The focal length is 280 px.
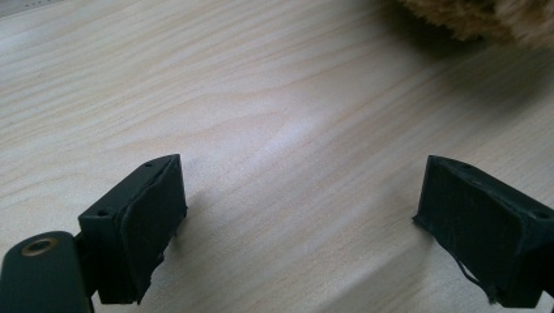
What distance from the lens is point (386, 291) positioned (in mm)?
90

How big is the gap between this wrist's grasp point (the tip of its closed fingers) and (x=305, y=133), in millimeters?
17

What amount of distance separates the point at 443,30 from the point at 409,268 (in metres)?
0.12

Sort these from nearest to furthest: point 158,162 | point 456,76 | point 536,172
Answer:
point 158,162, point 536,172, point 456,76

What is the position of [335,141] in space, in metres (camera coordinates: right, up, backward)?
(0.023, 0.006, -0.115)

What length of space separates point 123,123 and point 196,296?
0.254ft

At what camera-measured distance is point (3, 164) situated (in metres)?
0.11

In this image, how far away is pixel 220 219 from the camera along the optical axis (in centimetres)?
10.1

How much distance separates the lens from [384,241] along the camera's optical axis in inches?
3.81

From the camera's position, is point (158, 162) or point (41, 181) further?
point (41, 181)

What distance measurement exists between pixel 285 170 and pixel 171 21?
0.10 m

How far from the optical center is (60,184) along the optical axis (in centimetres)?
10.8

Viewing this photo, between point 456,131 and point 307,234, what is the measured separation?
0.08m

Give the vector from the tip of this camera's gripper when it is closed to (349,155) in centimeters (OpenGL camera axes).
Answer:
(1.9, 0.8, 0.2)

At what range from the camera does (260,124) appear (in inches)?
4.69

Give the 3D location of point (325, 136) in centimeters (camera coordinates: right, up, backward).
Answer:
(2.0, 0.8, -11.6)

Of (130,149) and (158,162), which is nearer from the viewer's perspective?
(158,162)

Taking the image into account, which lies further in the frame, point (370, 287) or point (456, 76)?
point (456, 76)

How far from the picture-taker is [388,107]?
122 millimetres

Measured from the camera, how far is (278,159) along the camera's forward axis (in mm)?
111

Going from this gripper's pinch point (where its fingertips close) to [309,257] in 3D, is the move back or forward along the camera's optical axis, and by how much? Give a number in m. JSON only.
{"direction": "back", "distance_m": 0.019}

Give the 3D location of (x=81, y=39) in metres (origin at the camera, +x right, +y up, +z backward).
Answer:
(-0.100, 0.060, -0.145)

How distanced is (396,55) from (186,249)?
0.13 m

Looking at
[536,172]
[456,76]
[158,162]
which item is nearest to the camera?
[158,162]

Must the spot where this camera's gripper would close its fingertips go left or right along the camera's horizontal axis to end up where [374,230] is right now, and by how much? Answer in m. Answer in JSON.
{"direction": "right", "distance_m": 0.024}

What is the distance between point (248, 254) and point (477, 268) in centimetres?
6.5

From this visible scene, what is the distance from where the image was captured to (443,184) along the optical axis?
79 millimetres
